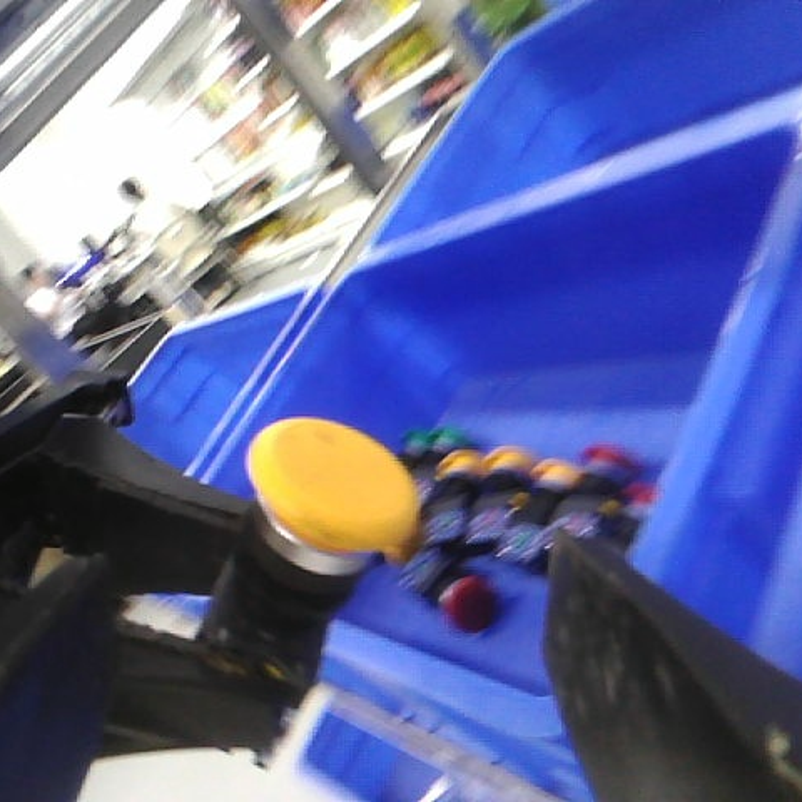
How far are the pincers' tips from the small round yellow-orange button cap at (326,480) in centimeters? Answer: about 4.4 cm
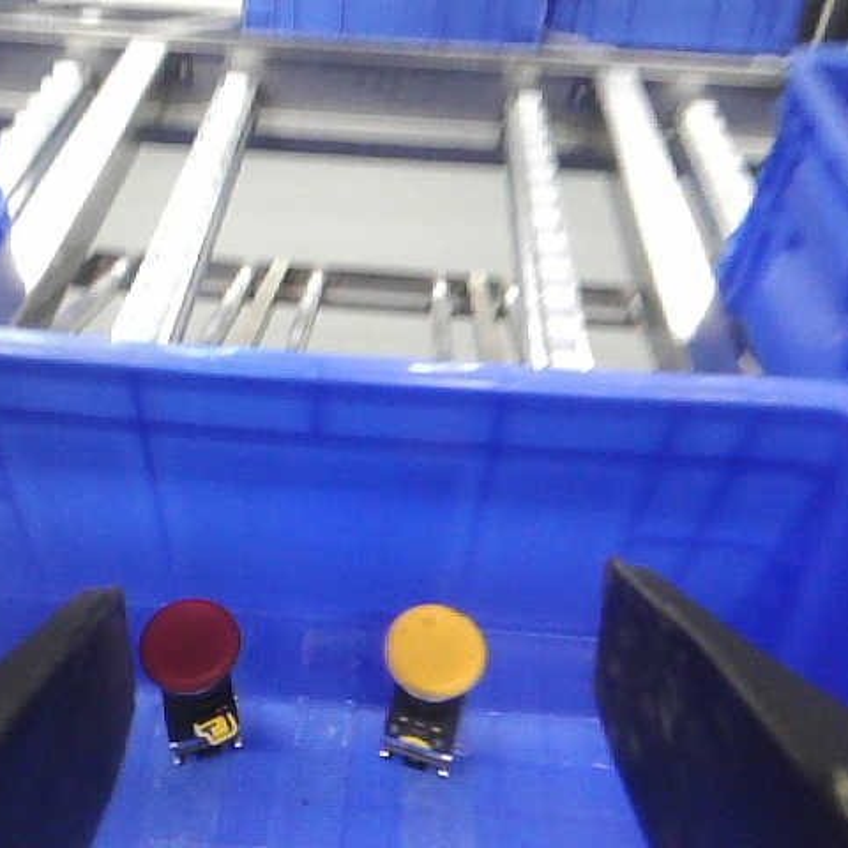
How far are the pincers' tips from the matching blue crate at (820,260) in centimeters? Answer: about 44.4 cm
